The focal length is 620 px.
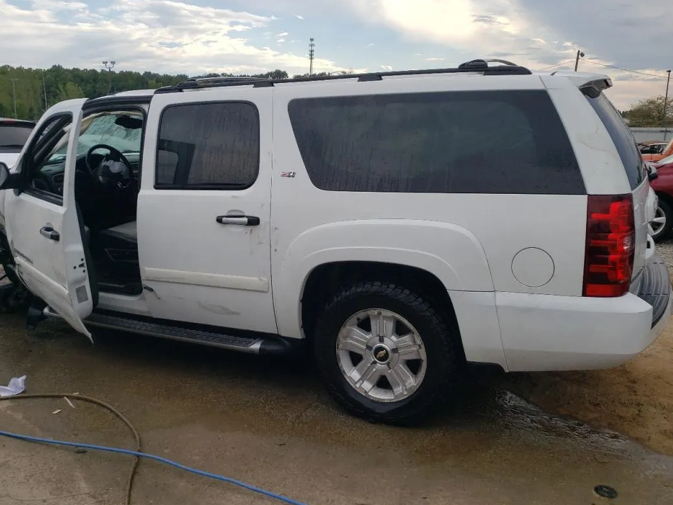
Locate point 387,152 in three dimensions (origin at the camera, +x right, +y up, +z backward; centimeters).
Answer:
(27, 54, -335)

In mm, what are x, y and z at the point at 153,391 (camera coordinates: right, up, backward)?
(-1208, -920, -4057)

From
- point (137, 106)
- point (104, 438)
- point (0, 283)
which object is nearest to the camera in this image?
point (104, 438)

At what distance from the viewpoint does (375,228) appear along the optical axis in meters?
3.29

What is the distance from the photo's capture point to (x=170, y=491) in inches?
116

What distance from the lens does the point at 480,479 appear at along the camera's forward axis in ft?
10.0

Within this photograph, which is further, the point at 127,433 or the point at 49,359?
the point at 49,359

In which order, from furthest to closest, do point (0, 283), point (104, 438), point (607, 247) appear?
point (0, 283), point (104, 438), point (607, 247)

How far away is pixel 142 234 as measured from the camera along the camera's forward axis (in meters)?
3.99

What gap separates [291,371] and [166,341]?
1.22m

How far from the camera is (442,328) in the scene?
129 inches

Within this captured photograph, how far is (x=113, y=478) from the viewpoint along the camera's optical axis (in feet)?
10.0

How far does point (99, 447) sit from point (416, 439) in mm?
1710

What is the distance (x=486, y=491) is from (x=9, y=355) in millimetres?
3680

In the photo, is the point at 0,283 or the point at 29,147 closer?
the point at 29,147

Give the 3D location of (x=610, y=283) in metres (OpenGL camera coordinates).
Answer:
(1.28, -0.14, -2.94)

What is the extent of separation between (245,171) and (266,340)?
1.04 m

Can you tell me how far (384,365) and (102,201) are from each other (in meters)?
2.73

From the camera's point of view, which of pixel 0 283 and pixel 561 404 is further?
pixel 0 283

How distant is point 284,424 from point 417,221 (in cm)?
143

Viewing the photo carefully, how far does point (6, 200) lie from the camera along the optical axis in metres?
4.76

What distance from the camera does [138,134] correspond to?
17.2 ft

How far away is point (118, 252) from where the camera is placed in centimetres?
463
